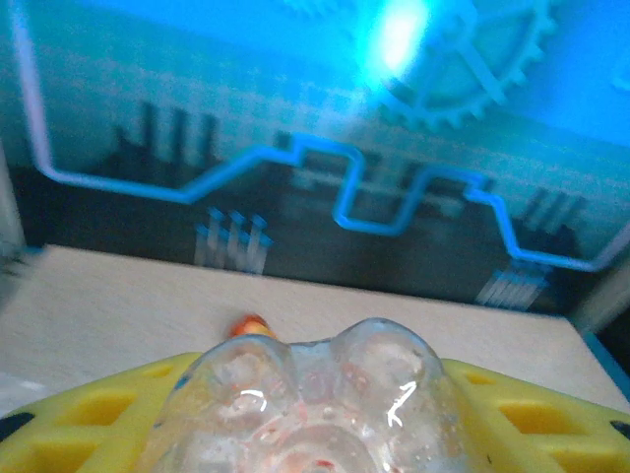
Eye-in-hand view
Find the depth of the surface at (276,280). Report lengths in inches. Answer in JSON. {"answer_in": 29}
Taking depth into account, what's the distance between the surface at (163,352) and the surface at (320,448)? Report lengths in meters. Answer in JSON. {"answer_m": 0.57}
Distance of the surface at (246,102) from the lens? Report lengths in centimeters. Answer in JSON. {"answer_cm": 55}
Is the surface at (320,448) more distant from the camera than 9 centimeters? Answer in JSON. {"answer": false}
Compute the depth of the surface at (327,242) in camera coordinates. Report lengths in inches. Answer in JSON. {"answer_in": 28}
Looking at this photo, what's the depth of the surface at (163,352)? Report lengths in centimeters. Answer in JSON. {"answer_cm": 57}
